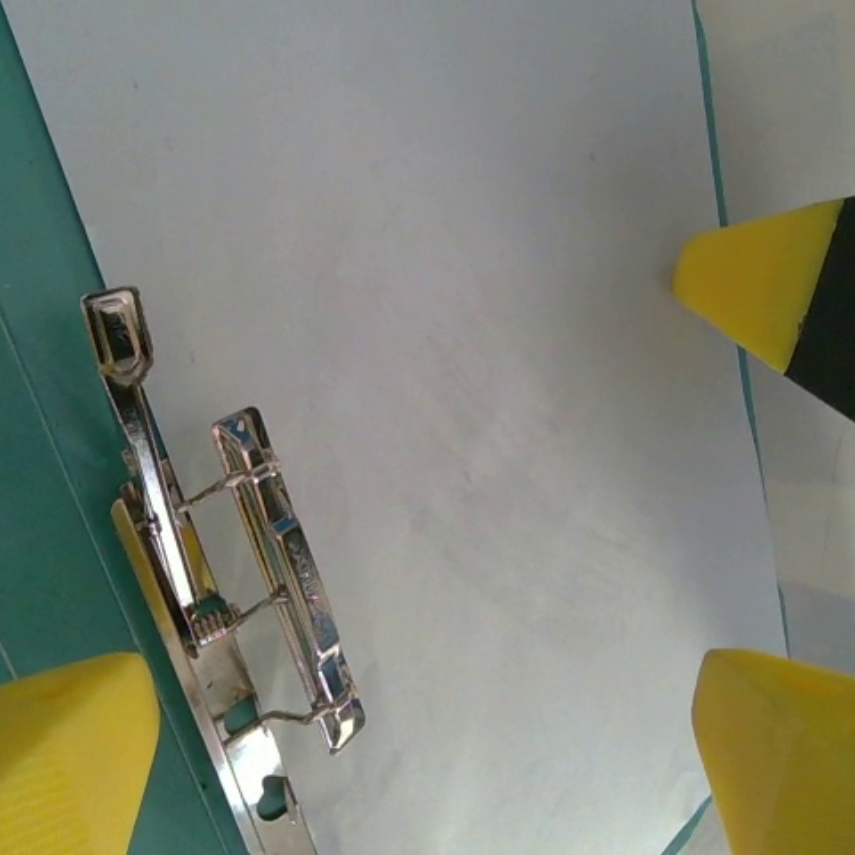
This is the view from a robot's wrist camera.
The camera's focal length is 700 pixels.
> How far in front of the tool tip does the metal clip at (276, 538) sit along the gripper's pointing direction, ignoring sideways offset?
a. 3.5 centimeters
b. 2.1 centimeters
a
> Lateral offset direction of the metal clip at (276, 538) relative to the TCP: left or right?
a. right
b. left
b
